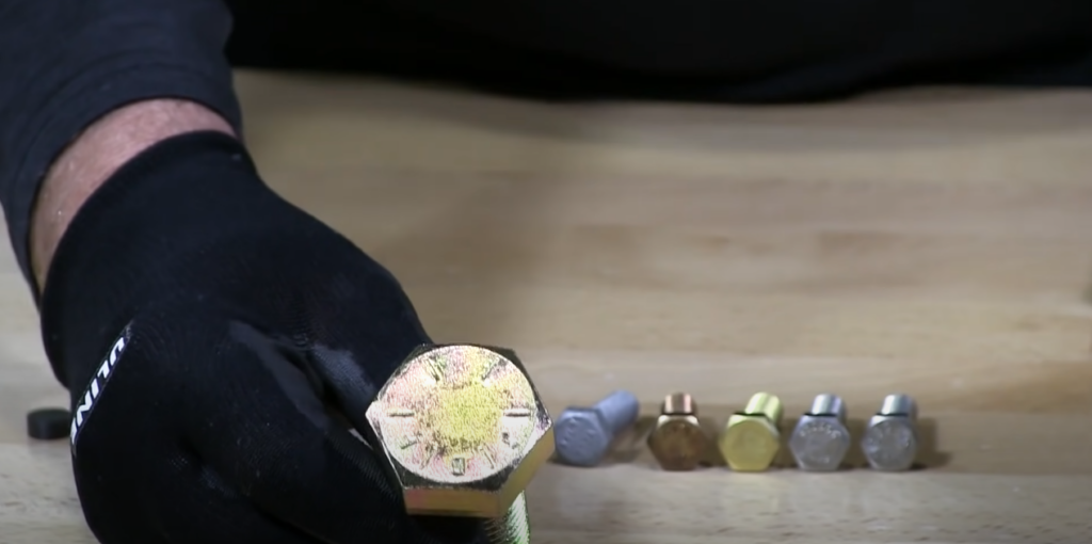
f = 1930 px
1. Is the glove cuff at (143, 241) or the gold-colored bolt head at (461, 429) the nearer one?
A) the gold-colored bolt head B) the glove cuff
A)
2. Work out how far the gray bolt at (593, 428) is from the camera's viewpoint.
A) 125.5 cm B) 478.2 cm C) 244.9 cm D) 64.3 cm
D)
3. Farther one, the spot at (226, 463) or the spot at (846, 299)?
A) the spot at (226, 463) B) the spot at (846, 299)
B)
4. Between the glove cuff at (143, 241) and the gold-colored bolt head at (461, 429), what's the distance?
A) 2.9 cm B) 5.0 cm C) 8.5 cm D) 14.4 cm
D)
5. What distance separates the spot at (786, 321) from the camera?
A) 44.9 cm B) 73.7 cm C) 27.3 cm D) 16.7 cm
B)
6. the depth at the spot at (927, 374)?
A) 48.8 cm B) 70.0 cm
B)
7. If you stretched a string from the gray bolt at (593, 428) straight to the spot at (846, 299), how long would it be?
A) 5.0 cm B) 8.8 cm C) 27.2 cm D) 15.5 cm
D)
